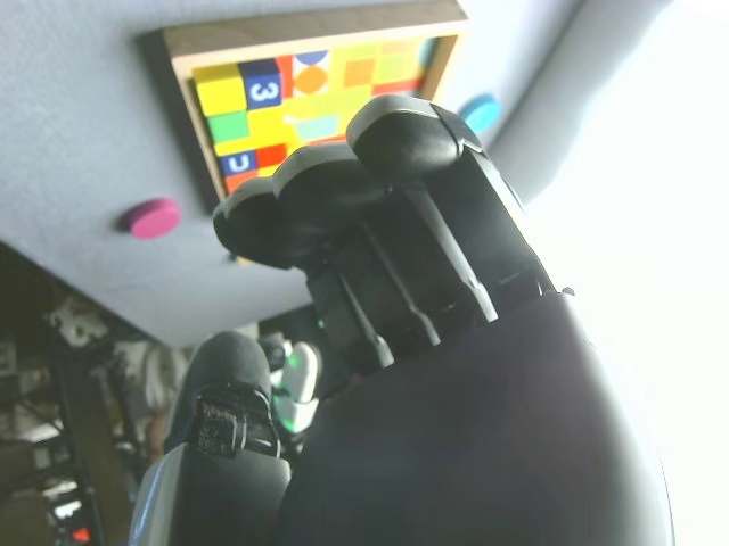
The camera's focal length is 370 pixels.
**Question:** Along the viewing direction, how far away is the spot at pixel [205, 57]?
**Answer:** ~0.227 meters

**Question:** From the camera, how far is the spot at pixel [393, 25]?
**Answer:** ~0.267 meters

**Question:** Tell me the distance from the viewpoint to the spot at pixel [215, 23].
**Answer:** ~0.238 meters

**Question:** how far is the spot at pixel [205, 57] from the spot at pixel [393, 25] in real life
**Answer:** ~0.130 meters

